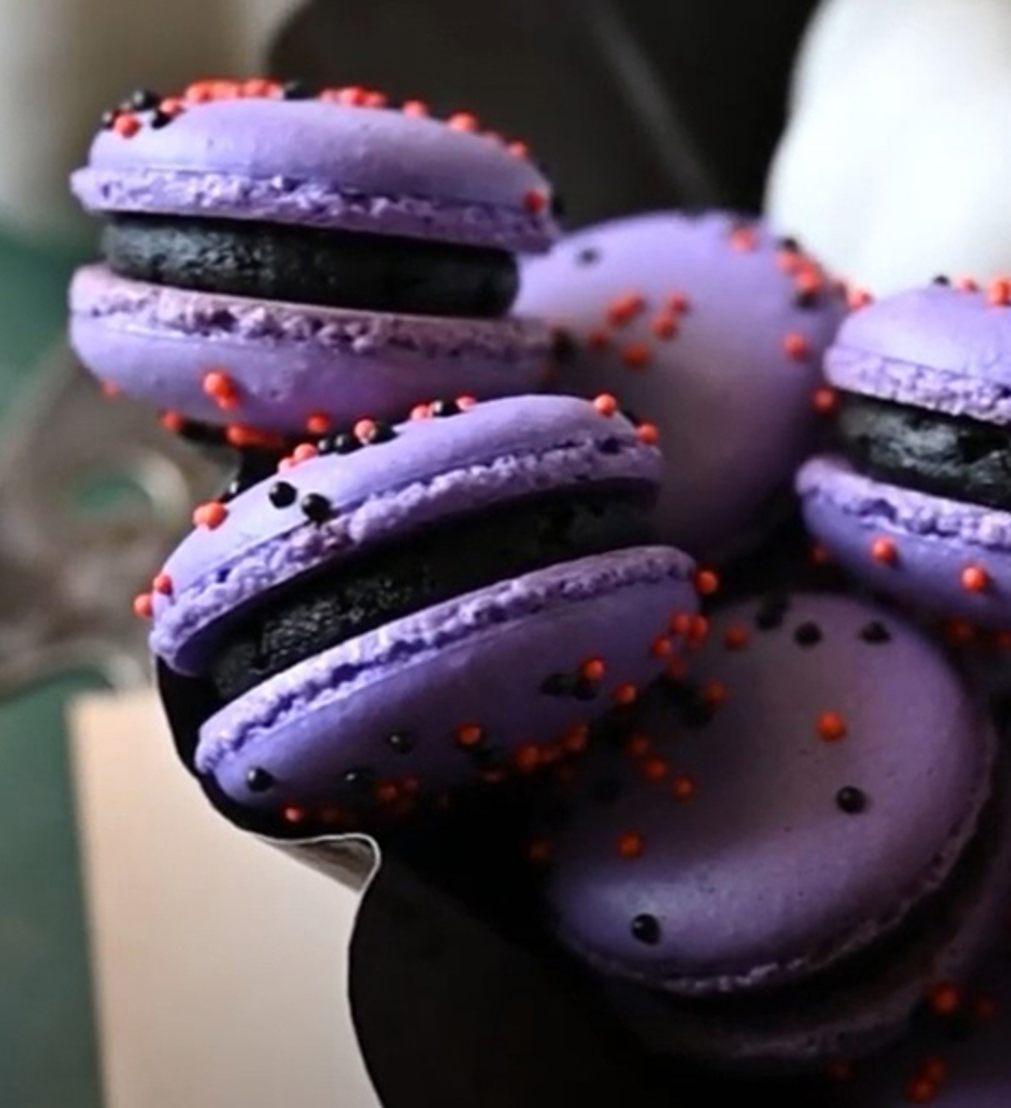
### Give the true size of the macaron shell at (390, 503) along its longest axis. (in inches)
1.6

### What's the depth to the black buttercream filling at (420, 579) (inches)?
9.9

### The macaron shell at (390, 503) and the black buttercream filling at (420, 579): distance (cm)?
0.7

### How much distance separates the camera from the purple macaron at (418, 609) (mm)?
250

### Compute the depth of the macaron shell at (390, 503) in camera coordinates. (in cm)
24.9

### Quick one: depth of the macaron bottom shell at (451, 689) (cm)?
24.8

